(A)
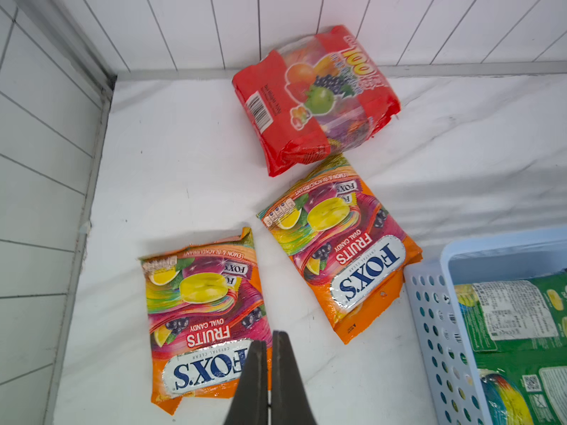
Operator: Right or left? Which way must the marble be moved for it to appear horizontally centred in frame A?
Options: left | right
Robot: left
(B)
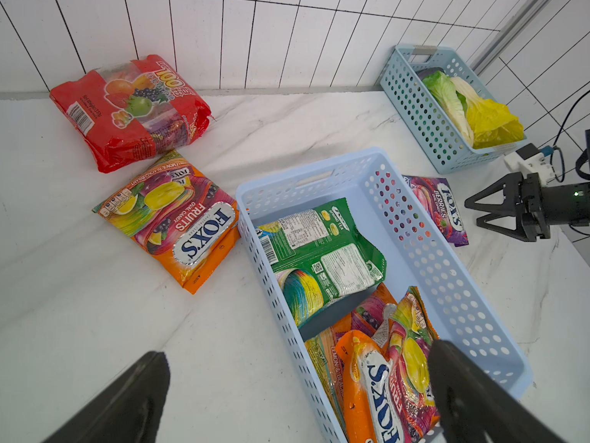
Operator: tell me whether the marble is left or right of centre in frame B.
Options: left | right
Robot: left
